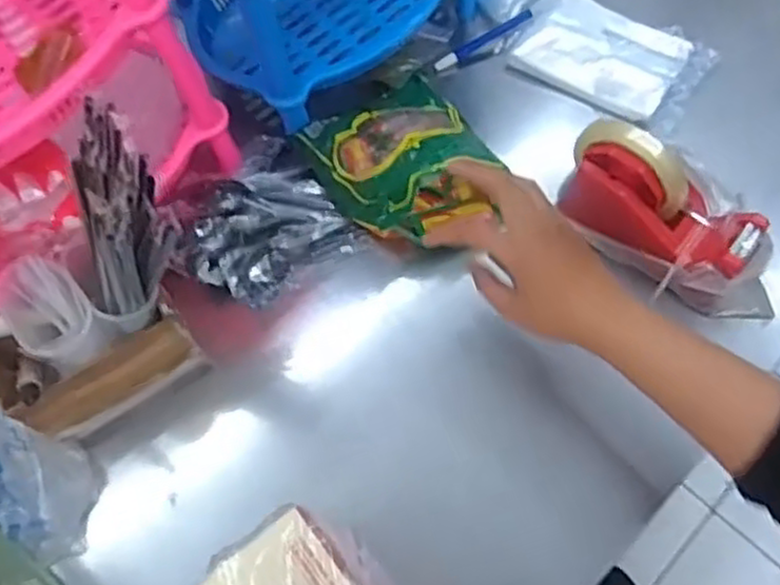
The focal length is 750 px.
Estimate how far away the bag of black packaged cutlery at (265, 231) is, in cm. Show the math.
Edge pixels: (174, 269), (312, 177)
Physical size ~ 14.5 cm
Apparent size = sqrt((312 - 174)**2 + (269 - 177)**2) = 166 px
Depth = focal length * physical size / apparent size = 750 * 14.5 / 166 = 65.5 cm
